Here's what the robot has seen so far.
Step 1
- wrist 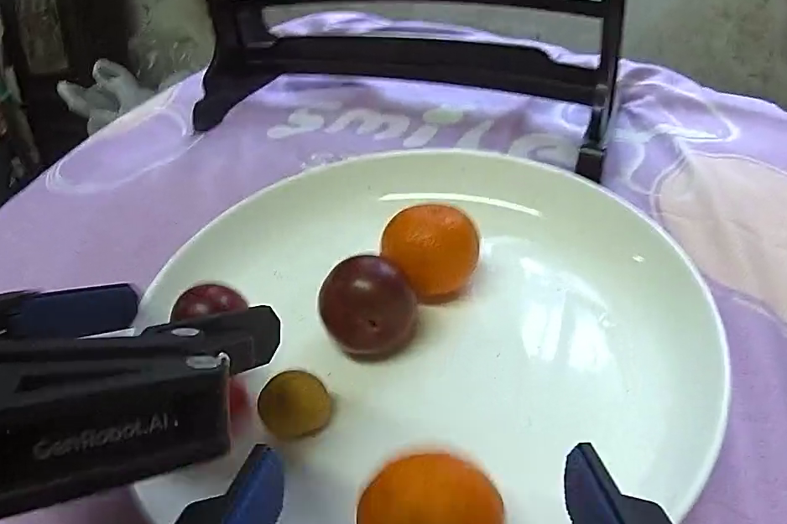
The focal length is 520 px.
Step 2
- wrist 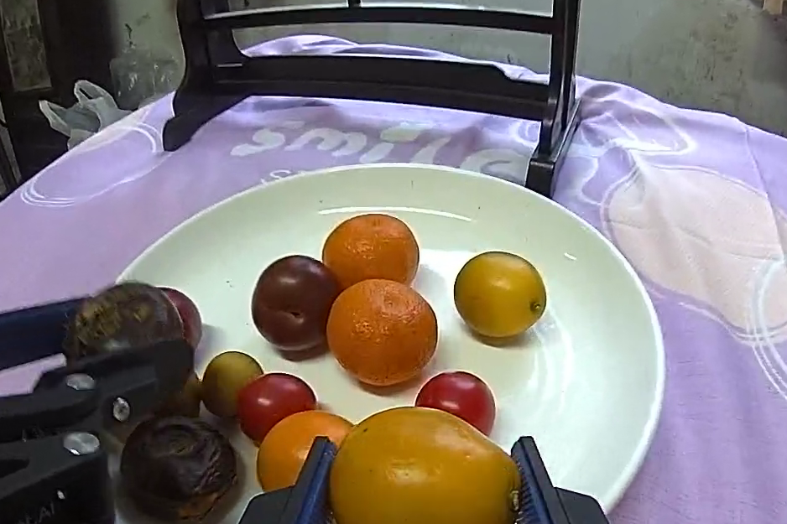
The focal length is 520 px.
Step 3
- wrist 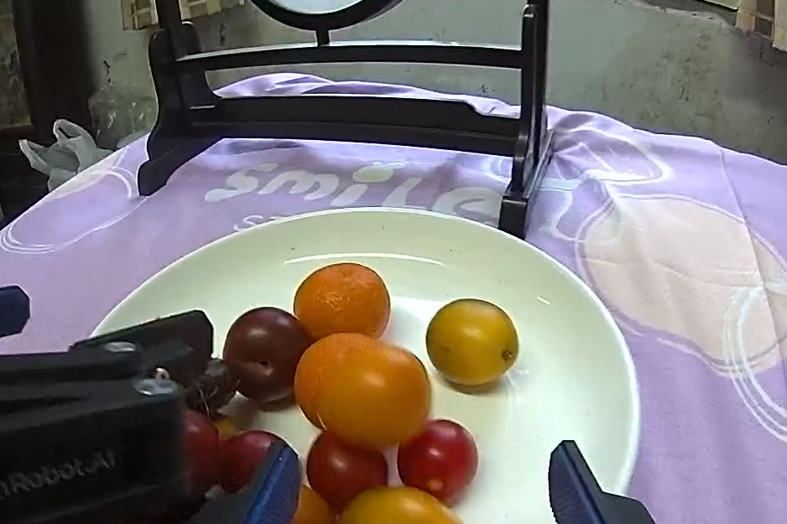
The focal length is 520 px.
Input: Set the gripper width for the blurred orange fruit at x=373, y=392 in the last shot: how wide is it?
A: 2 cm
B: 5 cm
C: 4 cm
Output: C
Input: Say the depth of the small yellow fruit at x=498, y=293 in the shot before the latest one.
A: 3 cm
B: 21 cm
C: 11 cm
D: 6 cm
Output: B
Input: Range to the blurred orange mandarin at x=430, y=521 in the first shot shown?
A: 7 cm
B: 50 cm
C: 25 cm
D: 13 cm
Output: D
